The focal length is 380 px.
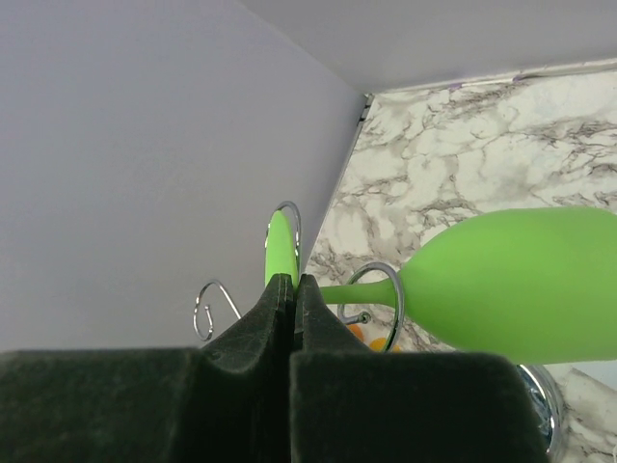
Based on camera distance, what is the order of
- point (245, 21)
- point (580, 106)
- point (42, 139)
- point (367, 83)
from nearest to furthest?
point (580, 106)
point (42, 139)
point (245, 21)
point (367, 83)

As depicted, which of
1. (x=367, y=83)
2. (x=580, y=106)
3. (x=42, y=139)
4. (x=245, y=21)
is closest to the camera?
(x=580, y=106)

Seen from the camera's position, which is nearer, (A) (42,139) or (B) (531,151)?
(B) (531,151)

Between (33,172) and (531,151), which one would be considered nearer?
(531,151)

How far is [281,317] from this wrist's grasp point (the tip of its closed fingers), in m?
0.051

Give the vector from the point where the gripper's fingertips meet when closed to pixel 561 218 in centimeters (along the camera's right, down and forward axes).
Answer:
(11.8, -2.7, 1.9)

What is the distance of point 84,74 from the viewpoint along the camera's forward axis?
537 millimetres

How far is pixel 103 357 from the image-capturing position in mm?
34

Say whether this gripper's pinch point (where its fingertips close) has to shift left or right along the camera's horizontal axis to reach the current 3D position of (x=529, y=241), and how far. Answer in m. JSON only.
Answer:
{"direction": "right", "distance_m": 0.100}

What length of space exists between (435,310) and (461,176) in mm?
435

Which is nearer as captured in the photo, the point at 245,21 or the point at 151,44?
the point at 151,44

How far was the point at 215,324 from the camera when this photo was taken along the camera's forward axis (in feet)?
2.409

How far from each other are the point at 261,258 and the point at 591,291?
25.53 inches

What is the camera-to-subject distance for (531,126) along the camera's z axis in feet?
1.640

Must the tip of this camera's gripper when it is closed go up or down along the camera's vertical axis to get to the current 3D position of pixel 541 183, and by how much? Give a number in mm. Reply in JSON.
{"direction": "up", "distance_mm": 83}

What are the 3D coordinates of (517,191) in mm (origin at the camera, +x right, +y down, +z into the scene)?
(268, -56, 488)

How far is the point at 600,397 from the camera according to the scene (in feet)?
1.196

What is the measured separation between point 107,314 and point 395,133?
59.0 cm

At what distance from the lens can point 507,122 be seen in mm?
528

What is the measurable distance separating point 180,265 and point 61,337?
21.0cm

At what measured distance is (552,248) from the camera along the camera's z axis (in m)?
0.158

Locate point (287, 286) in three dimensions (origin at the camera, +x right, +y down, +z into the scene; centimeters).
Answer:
(-0.8, 1.7, 12.4)

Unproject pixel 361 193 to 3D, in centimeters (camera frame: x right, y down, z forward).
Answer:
(9.3, -7.7, 71.4)

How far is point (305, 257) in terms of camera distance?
80.0cm

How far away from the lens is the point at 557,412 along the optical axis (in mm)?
374

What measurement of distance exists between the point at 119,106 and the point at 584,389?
694mm

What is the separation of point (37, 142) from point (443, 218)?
0.591 metres
